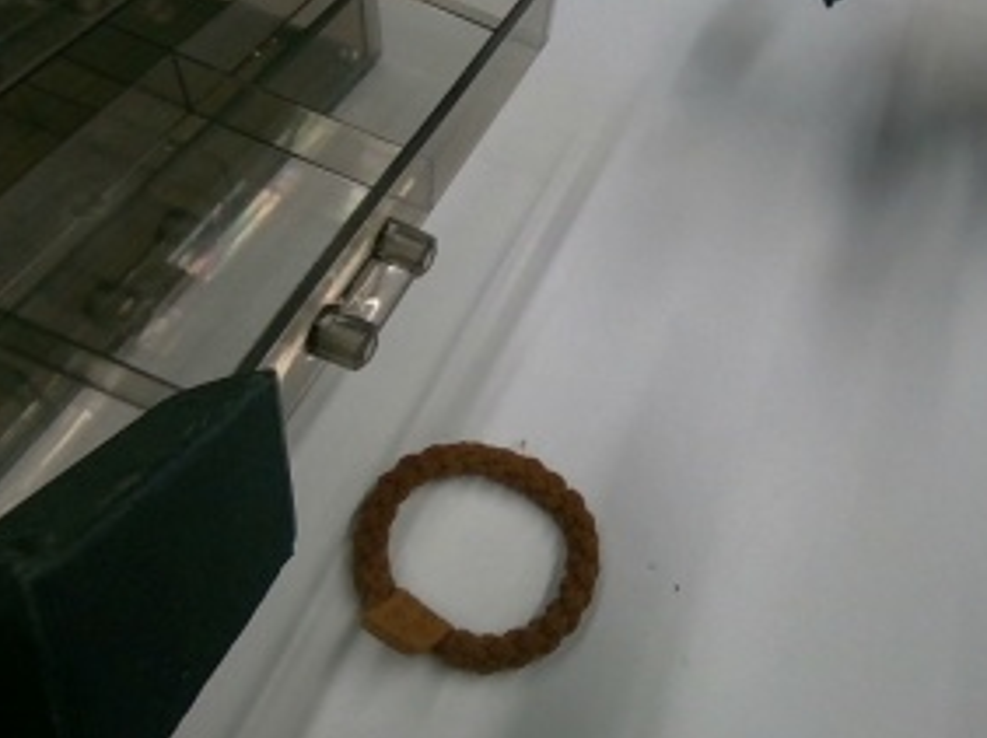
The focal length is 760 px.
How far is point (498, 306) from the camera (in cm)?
21.5
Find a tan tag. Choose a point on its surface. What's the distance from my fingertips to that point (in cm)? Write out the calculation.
Where the fingertips would meet: at (656, 397), depth ≈ 11.4 cm
Tan tag: at (404, 620), depth ≈ 15.9 cm
Ahead = object depth - fingertip depth = 15.9 - 11.4 = 4.5 cm
Right of the fingertips ≈ -4.9 cm
Down from the fingertips ≈ 5.0 cm
Total distance = √(ahead² + right² + down²) = √(4.5² + (-4.9)² + 5.0²) = 8.3 cm
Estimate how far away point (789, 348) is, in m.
0.223
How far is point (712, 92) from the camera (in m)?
0.280
